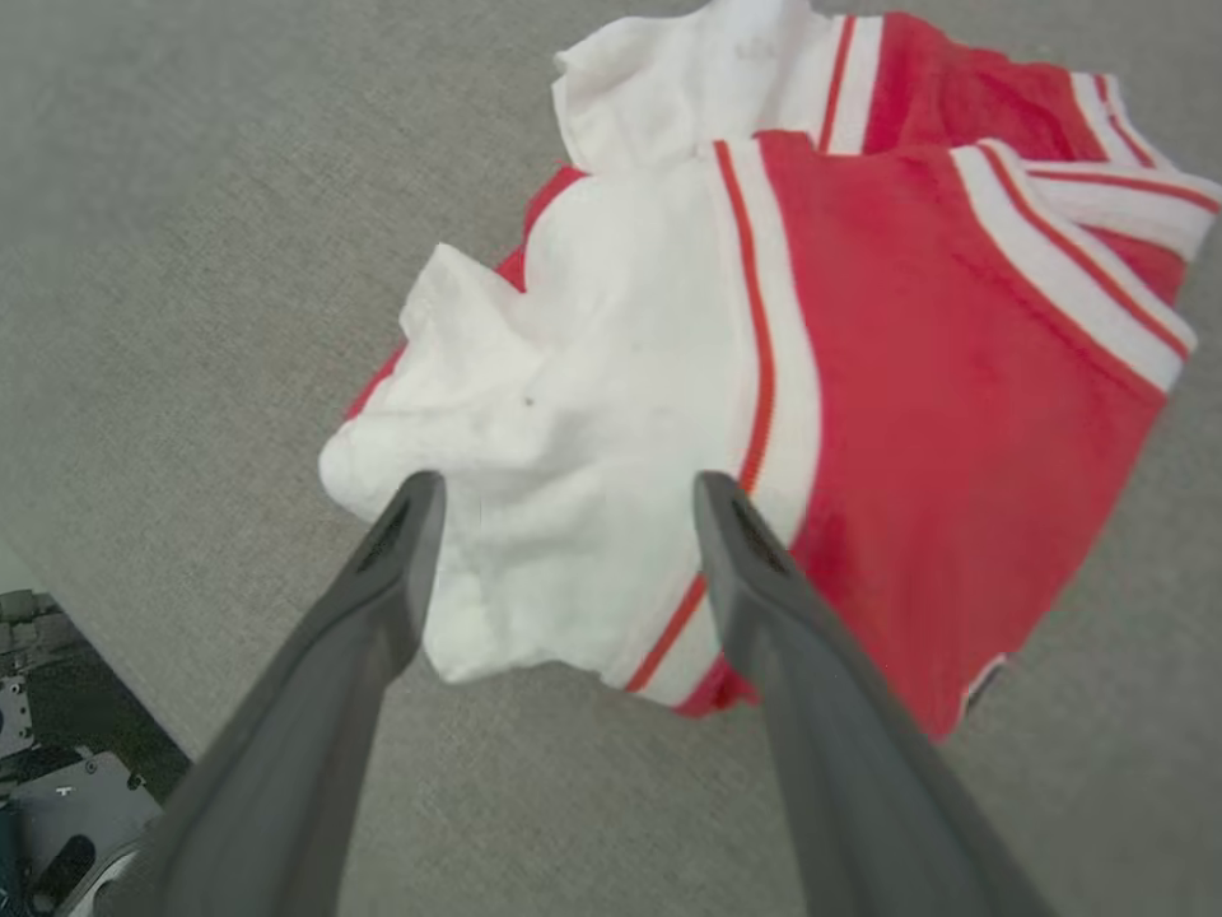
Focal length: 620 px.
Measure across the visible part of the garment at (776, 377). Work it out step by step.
Actual span: about 15.8 cm
Opposite edges: (522, 236), (1089, 551)
Span in the image = sqrt((1089 - 522)^2 + (551 - 236)^2) = 649 px
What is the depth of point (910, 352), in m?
0.139
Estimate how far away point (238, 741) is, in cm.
6.2
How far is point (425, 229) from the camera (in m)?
0.213
